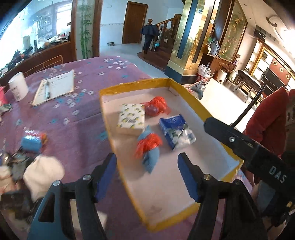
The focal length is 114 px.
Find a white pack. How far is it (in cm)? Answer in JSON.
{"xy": [131, 118], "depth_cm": 23.4}
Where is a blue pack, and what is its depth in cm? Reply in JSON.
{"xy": [177, 132], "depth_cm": 22.3}
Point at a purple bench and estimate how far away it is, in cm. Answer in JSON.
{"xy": [83, 114], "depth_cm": 25.8}
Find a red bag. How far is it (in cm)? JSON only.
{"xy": [156, 106], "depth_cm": 26.2}
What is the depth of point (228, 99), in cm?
220.2
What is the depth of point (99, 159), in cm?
19.5
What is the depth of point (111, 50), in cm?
303.9
